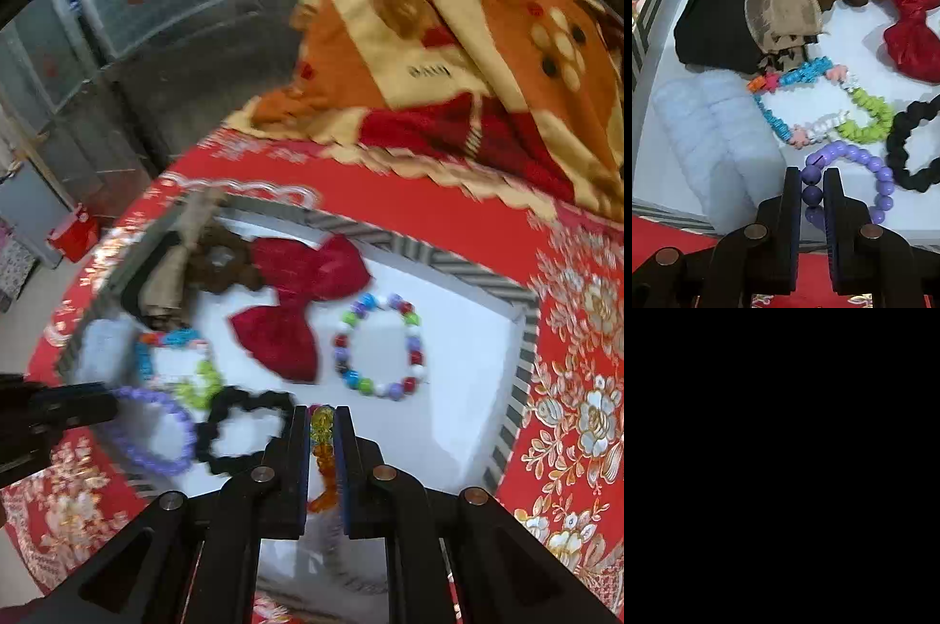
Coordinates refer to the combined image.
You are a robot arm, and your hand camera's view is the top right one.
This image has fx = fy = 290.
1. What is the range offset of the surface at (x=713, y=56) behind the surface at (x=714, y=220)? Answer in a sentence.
Behind the surface at (x=714, y=220), at a greater camera distance, sits the surface at (x=713, y=56), by 22 millimeters.
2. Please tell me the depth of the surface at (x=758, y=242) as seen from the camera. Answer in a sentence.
From the viewpoint of this photo, the surface at (x=758, y=242) is 82 millimeters away.
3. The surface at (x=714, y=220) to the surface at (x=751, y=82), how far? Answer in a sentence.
Measured in 3D, the distance from the surface at (x=714, y=220) to the surface at (x=751, y=82) is 82 millimeters.
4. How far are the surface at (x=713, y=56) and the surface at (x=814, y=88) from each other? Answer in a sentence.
The surface at (x=713, y=56) and the surface at (x=814, y=88) sit about 65 millimeters from each other.
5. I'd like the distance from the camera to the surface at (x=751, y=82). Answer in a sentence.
From where the picture was taken, the surface at (x=751, y=82) is about 162 millimeters away.
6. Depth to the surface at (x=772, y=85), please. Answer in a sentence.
Relative to the camera, the surface at (x=772, y=85) sits at a depth of 166 millimeters.
